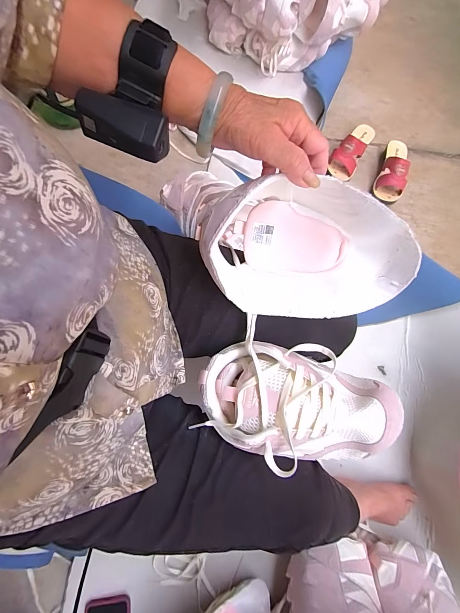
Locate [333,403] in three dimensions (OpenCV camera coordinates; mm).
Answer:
(114, 106, 327)

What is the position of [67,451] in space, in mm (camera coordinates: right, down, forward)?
(-124, 111, 226)

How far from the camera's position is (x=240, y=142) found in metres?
0.25

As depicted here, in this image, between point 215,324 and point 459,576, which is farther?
point 459,576

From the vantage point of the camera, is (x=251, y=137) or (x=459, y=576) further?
(x=459, y=576)

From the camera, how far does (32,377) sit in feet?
0.45

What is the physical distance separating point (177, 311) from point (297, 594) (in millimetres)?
575

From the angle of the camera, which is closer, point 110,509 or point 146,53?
point 146,53

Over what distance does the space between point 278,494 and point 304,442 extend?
63 millimetres

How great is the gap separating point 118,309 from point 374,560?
68.4 centimetres

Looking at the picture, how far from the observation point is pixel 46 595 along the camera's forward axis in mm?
581

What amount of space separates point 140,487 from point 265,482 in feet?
0.43

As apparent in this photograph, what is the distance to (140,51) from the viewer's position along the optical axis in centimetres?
21.5

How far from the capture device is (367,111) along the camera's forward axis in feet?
3.31

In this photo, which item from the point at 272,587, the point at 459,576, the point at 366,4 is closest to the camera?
the point at 272,587

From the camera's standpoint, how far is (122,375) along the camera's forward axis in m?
0.24

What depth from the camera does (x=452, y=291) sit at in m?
0.74

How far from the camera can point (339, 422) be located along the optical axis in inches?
12.70

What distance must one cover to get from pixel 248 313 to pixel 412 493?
64.8 centimetres

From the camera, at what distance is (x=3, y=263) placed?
125 mm

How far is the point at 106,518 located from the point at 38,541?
0.07m

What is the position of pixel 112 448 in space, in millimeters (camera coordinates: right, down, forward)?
(-100, 121, 253)

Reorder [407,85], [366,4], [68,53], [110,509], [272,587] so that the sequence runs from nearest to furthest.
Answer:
[68,53]
[110,509]
[272,587]
[366,4]
[407,85]
